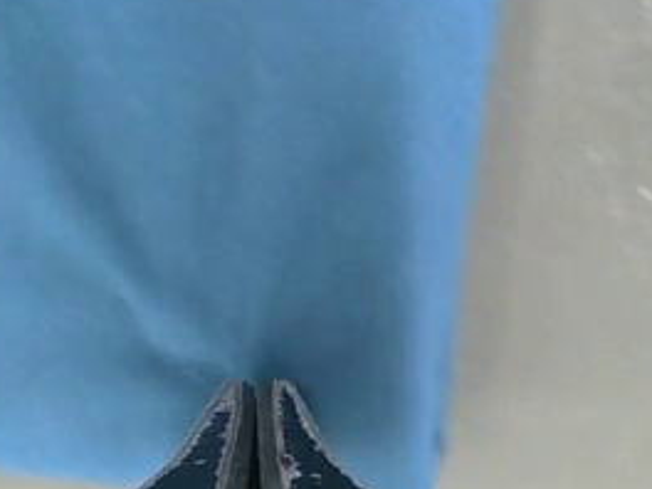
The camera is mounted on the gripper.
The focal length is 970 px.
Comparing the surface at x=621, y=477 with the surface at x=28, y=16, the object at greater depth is the surface at x=621, y=477.
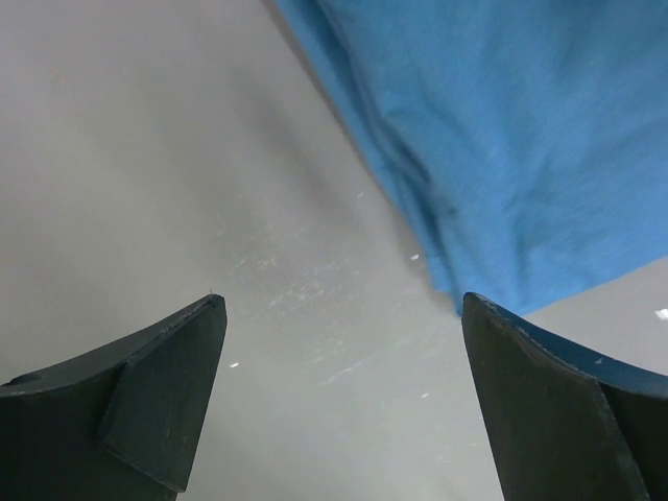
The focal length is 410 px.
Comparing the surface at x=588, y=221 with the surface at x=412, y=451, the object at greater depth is the surface at x=412, y=451.
